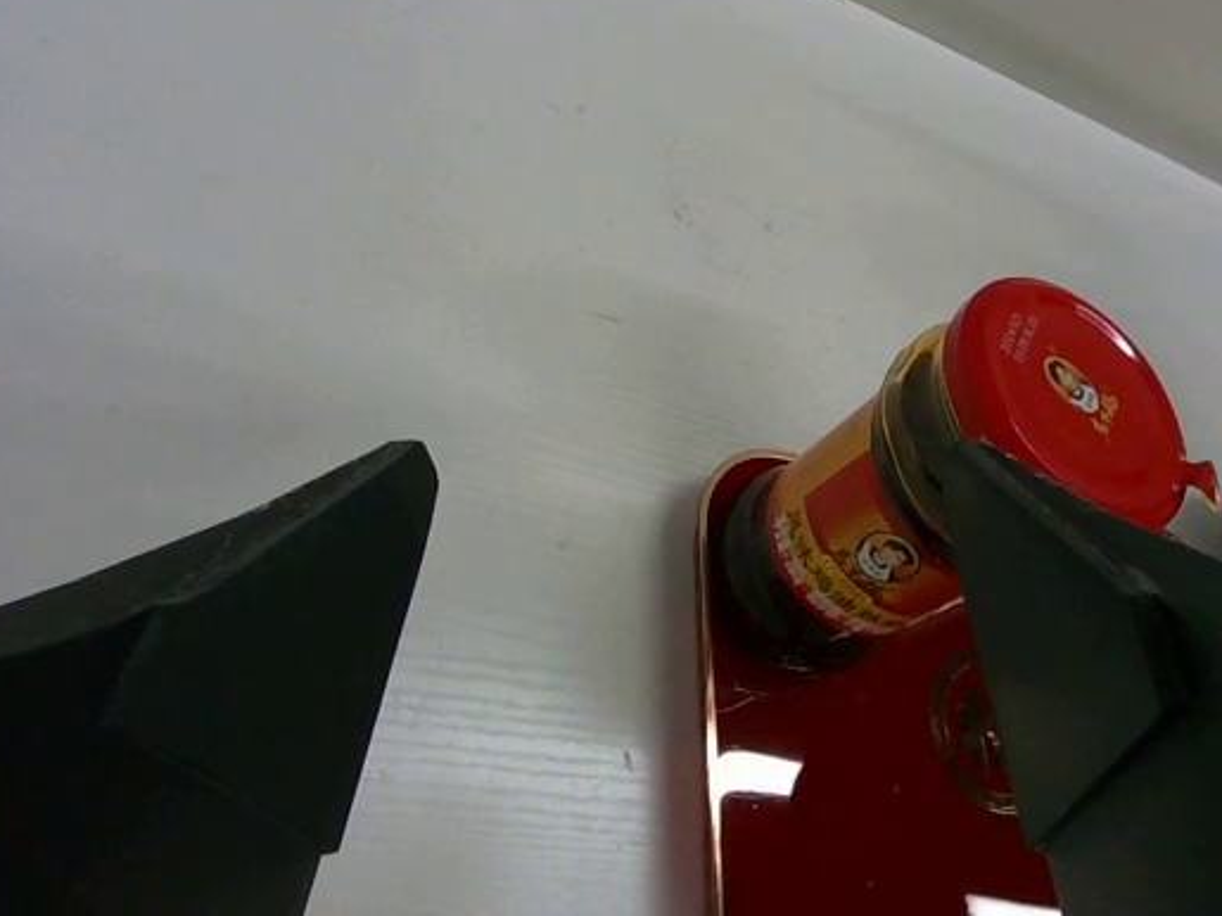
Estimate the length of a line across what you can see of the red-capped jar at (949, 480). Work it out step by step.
Actual size ≈ 13.5 cm
Edges: (732, 609), (1147, 364)
Size in the image = √((1147 - 732)² + (609 - 364)²) = 482 px
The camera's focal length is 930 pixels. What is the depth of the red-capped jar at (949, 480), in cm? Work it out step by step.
Distance = focal length × actual size / size in the image = 930 × 13.5 / 482 = 26.0 cm
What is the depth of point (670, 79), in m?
0.420
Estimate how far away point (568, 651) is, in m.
0.267
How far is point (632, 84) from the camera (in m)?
0.407
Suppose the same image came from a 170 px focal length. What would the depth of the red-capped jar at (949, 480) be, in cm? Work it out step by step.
Distance = focal length × actual size / size in the image = 170 × 13.5 / 482 = 4.8 cm
